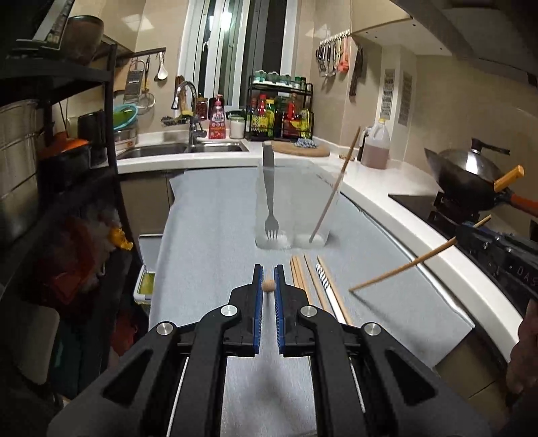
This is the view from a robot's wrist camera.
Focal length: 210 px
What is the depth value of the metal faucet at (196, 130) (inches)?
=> Roughly 41.8 inches
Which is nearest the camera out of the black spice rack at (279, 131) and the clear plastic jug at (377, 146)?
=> The clear plastic jug
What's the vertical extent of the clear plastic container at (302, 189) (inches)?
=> Roughly 6.0 inches
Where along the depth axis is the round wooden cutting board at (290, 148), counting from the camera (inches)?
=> Roughly 37.8 inches
